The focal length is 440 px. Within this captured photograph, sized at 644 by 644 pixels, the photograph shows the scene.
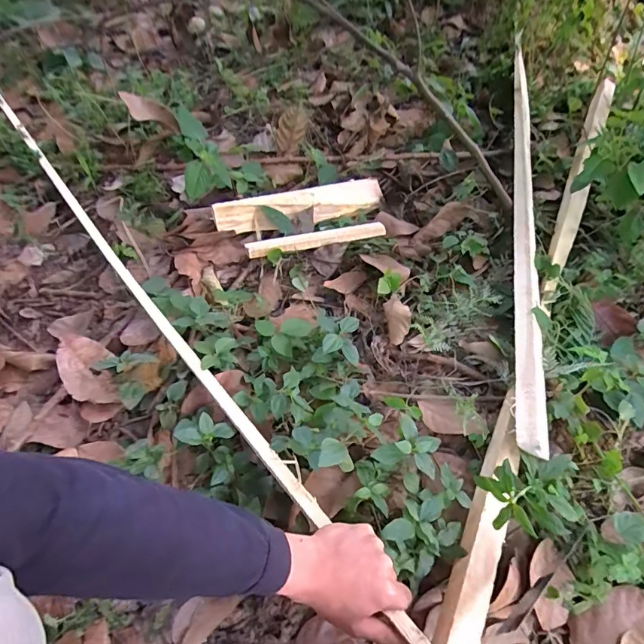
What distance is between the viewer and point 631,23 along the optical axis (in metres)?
1.238

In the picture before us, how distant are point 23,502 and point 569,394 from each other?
60.0 cm

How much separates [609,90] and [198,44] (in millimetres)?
951

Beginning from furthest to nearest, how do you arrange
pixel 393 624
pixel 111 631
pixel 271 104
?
pixel 271 104 → pixel 111 631 → pixel 393 624

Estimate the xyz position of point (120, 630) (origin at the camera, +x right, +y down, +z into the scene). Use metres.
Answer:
(-0.231, 0.355, 0.509)

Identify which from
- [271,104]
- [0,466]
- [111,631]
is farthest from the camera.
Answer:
[271,104]

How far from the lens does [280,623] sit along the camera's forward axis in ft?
1.726

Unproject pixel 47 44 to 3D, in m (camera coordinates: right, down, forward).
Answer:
(-0.837, -0.844, 1.349)

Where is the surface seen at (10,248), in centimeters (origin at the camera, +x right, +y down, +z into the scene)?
(-58.5, -13.8, 83.1)

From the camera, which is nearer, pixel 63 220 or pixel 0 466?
pixel 0 466

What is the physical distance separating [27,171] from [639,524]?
3.978ft

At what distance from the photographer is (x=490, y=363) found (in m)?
0.642

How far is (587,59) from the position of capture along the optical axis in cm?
124.7

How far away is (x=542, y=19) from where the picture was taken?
1199mm

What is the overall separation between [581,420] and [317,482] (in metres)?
0.349

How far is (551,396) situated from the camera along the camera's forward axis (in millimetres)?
601

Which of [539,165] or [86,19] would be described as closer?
[539,165]

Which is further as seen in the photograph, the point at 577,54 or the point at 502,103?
the point at 577,54

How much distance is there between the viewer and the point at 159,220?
0.832 meters

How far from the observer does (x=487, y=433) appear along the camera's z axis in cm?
57.9

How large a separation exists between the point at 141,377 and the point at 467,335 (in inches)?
19.78

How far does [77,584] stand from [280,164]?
31.53 inches

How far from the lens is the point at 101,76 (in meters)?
1.152
